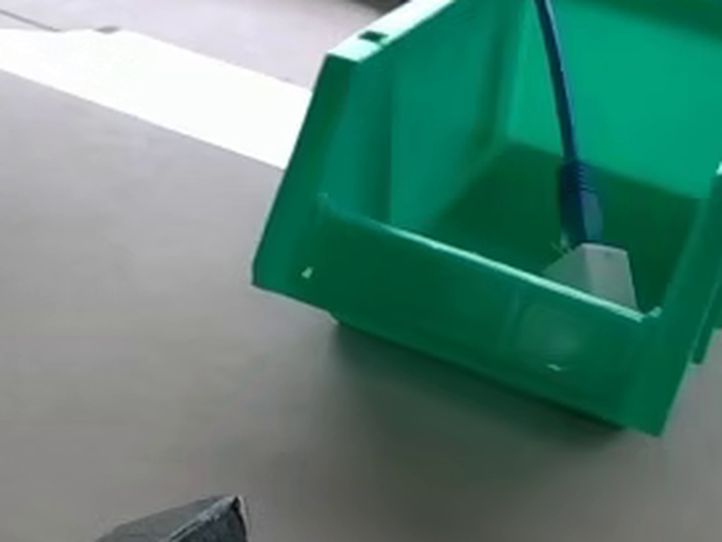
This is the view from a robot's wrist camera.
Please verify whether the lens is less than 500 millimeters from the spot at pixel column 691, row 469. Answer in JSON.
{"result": true}
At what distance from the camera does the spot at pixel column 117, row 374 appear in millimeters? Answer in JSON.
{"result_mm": 302}
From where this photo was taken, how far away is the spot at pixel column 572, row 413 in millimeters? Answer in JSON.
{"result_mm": 294}
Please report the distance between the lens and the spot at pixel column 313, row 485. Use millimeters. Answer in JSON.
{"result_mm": 269}
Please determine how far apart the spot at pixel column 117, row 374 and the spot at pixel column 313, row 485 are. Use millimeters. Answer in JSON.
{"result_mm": 70}
